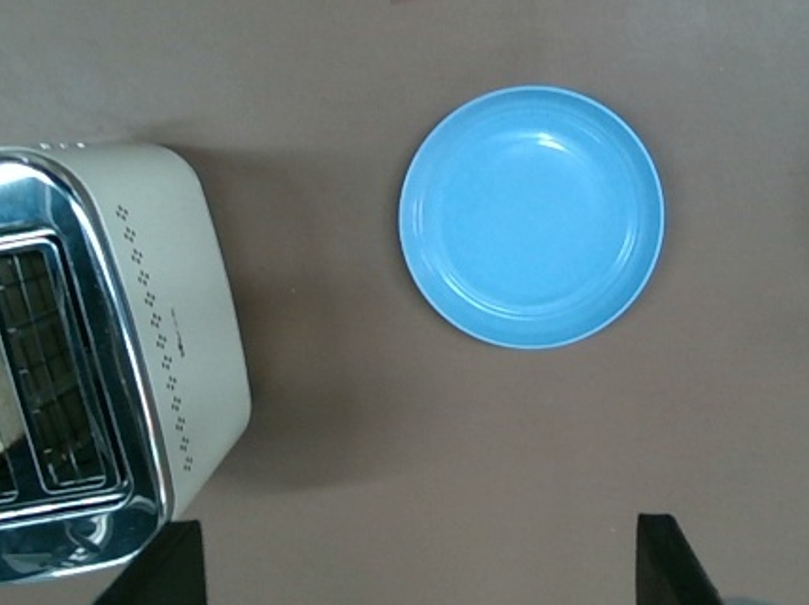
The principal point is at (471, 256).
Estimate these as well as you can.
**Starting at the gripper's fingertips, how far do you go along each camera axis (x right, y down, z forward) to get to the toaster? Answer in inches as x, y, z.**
-7.8, -2.6, 9.0

